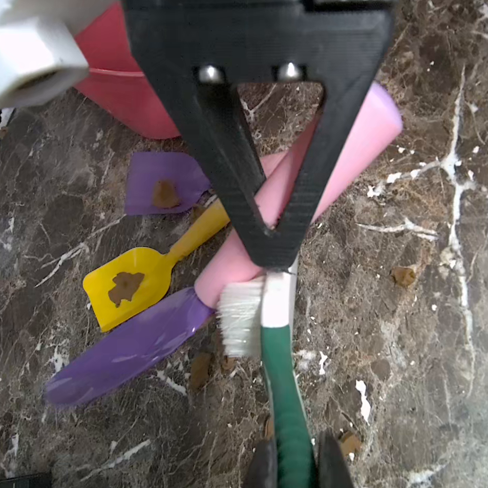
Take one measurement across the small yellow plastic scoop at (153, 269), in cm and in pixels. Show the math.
Physical size: about 14.5 cm
Endpoints: (91, 306), (212, 236)
Apparent size = sqrt((212 - 91)^2 + (306 - 236)^2) = 140 px
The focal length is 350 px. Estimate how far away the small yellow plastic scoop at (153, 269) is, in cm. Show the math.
Depth = focal length * physical size / apparent size = 350 * 14.5 / 140 = 36.2 cm
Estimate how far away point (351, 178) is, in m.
0.117
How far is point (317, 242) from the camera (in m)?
0.337
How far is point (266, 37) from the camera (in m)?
0.083
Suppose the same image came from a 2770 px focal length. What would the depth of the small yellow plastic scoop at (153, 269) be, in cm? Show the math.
Depth = focal length * physical size / apparent size = 2770 * 14.5 / 140 = 286.9 cm
